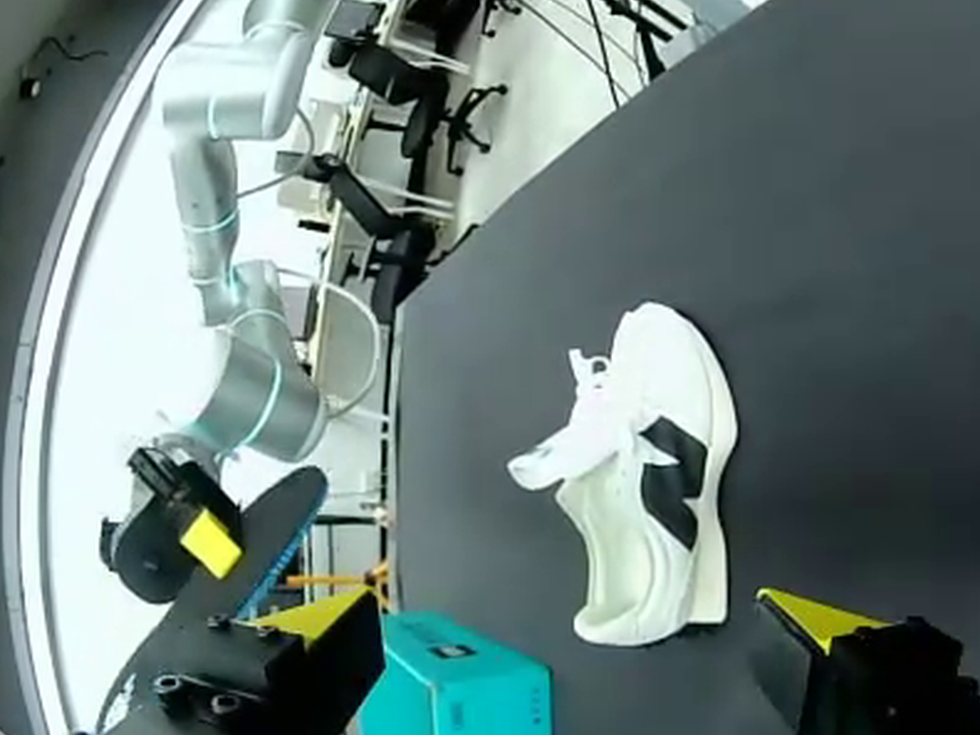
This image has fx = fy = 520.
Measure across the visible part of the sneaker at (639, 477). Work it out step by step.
Physical size ≈ 24.0 cm
Edge pixels: (591, 359), (699, 622)
Size in the image = √((699 - 591)² + (622 - 359)²) = 284 px
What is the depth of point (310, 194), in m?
3.147
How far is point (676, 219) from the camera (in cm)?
49.9
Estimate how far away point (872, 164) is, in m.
0.326
